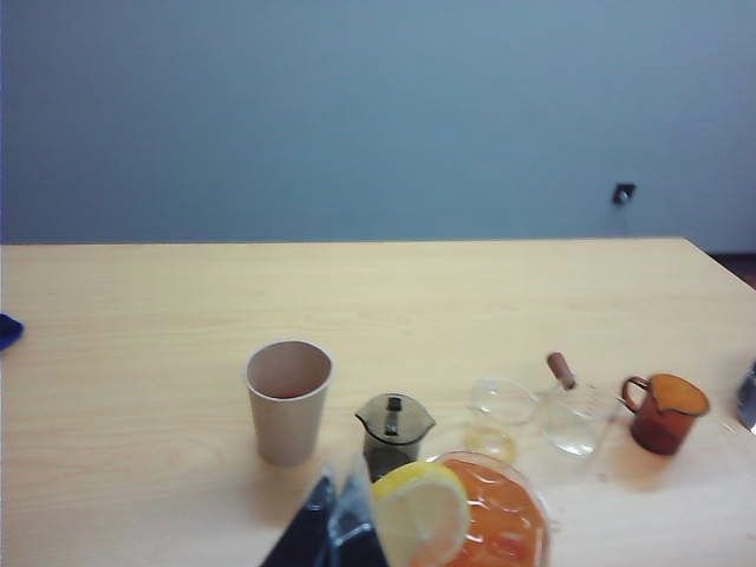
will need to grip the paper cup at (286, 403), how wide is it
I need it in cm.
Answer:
About 6.4 cm.
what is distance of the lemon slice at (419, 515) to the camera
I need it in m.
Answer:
About 0.217 m.
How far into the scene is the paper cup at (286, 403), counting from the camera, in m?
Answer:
About 0.423 m.
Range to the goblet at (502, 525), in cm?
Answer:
About 24.3 cm.
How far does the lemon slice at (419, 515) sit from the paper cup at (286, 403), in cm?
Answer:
About 22.6 cm.
